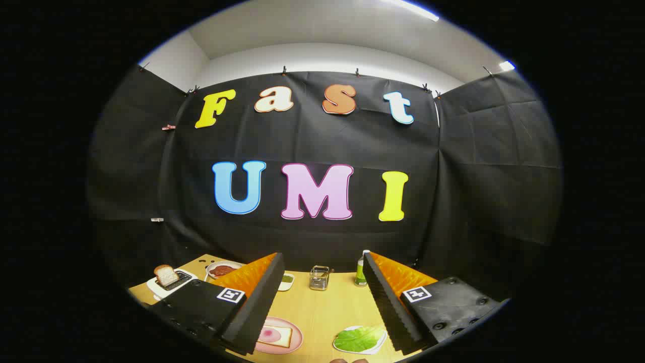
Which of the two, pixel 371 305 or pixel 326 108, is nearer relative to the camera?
pixel 371 305

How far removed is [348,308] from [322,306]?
0.097 metres

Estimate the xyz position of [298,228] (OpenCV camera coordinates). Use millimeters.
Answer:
(-149, 231, 807)

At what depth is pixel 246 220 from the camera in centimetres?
78.8

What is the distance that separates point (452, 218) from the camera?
0.763m

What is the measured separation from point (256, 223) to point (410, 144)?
1017mm

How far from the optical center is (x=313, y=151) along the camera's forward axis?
2.703 feet

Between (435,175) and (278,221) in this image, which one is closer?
(278,221)

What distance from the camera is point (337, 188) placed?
824 mm

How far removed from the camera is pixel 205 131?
2.544 feet

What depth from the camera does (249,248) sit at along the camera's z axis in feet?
2.572

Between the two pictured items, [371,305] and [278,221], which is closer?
[371,305]

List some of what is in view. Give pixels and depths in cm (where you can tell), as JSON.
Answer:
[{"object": "white toaster", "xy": [173, 287]}, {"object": "bowl", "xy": [222, 269], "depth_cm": 60.6}, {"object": "pink plate", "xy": [295, 345]}, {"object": "green bottle", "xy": [361, 272]}, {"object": "wire holder", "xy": [319, 278]}, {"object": "leafy greens", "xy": [359, 339]}]

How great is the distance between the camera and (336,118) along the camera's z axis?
2.764 ft

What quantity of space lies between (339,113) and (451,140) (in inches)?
29.61

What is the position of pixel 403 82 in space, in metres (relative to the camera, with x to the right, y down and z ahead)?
(0.574, -0.918, 0.899)

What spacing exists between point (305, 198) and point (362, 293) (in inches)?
22.59

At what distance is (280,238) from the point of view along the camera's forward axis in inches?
31.39
